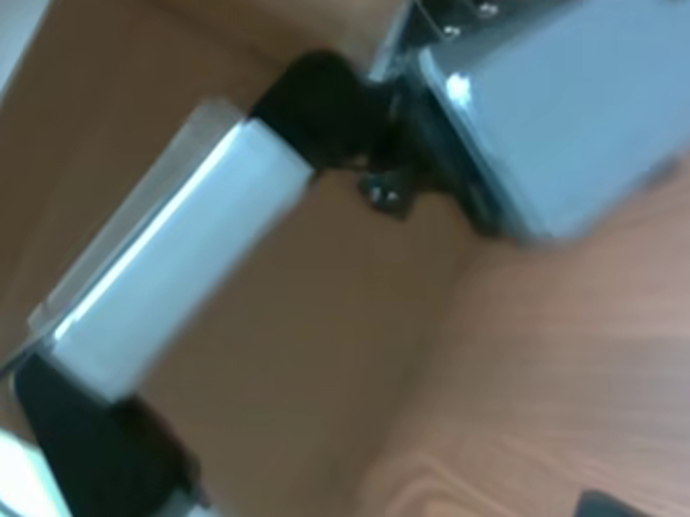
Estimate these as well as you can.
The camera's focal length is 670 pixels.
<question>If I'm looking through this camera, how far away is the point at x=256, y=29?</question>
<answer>35.6 in</answer>
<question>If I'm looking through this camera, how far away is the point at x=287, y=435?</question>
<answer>39.0 in</answer>
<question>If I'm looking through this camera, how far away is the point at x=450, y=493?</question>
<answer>28.9 in</answer>
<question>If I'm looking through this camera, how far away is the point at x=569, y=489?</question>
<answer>23.3 in</answer>
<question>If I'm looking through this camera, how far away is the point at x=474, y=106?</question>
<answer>9.6 in</answer>
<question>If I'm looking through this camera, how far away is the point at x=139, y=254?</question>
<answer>13.7 in</answer>
